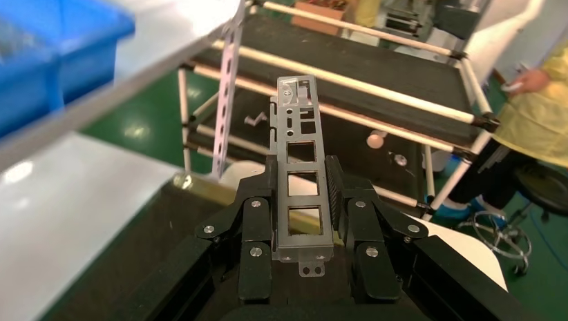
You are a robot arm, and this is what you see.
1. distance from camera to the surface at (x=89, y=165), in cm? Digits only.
69.9
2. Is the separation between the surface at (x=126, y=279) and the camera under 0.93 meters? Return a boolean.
true
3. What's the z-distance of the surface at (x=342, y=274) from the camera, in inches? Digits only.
19.9
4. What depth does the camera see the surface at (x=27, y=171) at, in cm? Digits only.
64.5
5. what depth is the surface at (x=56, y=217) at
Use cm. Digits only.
58.4
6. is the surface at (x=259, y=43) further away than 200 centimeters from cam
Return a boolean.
false
